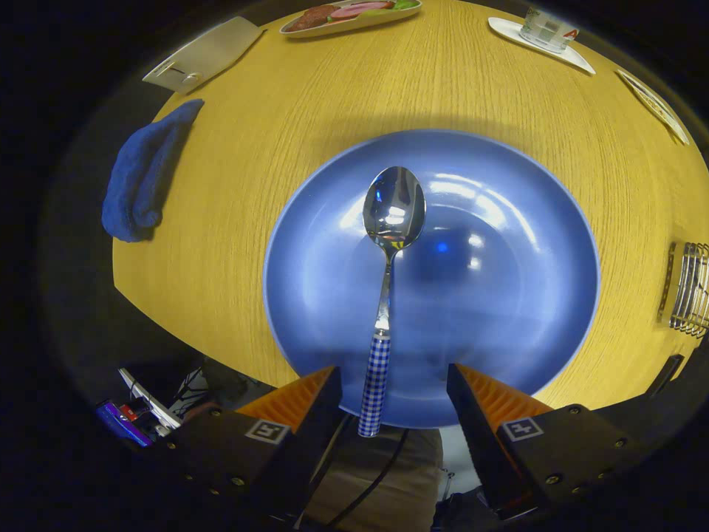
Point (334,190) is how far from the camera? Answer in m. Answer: 0.139 m
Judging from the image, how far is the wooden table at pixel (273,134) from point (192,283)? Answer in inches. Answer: 7.2 in
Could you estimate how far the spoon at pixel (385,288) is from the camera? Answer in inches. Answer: 5.6 in
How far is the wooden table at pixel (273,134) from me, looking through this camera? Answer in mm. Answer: 178 mm
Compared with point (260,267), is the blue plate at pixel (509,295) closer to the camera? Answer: yes
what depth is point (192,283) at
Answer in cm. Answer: 21.6 cm
